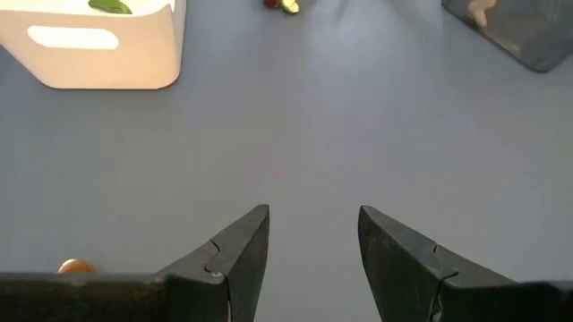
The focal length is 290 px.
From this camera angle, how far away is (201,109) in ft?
0.888

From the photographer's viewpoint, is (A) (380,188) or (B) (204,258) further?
(A) (380,188)

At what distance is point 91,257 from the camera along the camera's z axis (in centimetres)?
19.5

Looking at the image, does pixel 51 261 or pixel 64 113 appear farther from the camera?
pixel 64 113

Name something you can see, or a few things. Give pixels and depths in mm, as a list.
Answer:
- white rounded tub (98,54): 229 mm

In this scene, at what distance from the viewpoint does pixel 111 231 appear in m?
0.205

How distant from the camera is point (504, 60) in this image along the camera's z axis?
378 millimetres

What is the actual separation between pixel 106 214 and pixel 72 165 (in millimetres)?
54

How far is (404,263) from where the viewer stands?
0.229 feet

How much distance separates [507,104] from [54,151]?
45.9 cm

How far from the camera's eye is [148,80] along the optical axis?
26.3cm

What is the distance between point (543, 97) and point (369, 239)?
15.78 inches

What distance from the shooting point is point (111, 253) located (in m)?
0.198

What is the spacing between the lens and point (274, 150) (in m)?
0.258

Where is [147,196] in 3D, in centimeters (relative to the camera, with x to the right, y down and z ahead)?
(-10.9, 2.5, 22.2)

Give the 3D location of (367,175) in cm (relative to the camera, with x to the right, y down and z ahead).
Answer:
(7.0, 1.1, 25.9)

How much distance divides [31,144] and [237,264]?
259 millimetres
